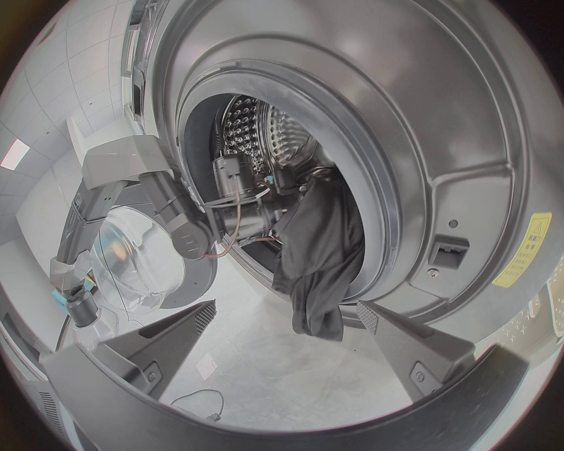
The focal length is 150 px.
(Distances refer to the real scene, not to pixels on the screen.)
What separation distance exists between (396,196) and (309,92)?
7.1cm

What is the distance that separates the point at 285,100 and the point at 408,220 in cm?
9.6

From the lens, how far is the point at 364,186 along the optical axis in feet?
0.253

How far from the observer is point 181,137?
0.165 meters

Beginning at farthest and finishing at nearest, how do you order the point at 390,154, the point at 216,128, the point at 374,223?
the point at 216,128 > the point at 374,223 > the point at 390,154

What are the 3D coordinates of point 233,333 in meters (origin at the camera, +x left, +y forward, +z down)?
(0.206, 0.533, 0.449)

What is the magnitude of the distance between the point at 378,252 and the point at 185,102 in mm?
230

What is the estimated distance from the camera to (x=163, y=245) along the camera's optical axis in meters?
0.297

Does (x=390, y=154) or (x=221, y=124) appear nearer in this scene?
(x=390, y=154)

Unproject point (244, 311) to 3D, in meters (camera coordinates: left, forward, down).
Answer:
(0.170, 0.611, 0.381)

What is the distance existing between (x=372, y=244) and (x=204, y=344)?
0.776 metres

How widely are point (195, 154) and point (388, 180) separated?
0.248 meters

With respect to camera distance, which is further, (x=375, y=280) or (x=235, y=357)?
(x=235, y=357)

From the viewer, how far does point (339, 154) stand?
0.075 meters

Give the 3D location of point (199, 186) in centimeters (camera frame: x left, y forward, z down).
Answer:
(15.1, 25.1, -7.1)

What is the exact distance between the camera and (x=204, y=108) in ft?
0.428

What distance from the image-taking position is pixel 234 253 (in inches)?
15.90

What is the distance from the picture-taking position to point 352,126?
62 mm

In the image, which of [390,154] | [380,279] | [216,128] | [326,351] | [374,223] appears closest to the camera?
[390,154]

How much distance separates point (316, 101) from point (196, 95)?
0.120 metres

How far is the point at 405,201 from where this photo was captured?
0.068 meters

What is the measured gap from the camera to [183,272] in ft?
1.121

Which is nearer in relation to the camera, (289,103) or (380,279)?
(289,103)
